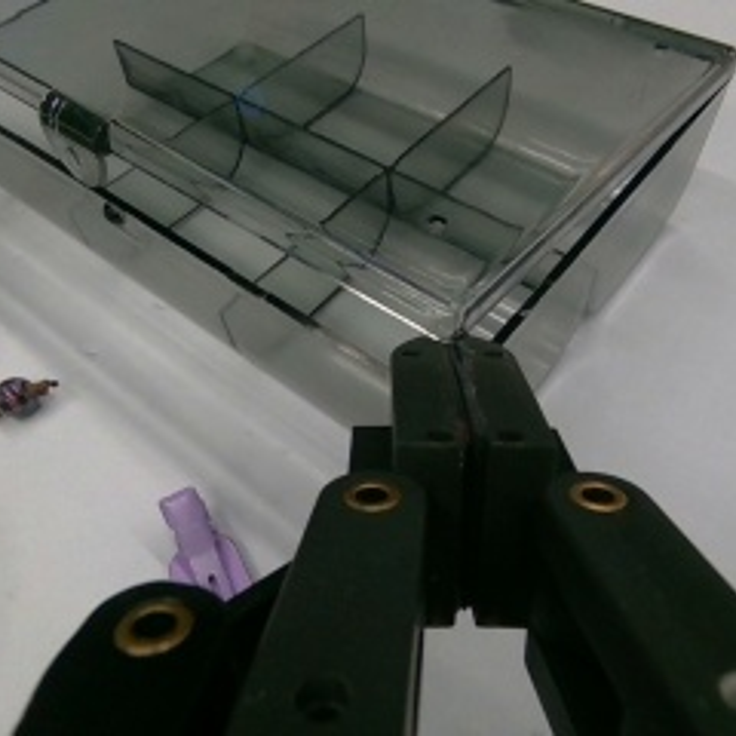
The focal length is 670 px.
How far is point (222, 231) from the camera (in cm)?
20.1
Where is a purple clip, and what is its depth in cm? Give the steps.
Position in the image: (210, 568)
Edge pixels: (174, 559), (223, 534)
Apparent size = √((223 - 174)² + (559 - 534)²) = 55 px
Physical size ≈ 1.1 cm
Depth = focal length · physical size / apparent size = 670 · 1.1 / 55 = 13.4 cm
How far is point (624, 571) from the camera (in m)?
0.056
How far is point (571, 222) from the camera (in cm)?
13.2
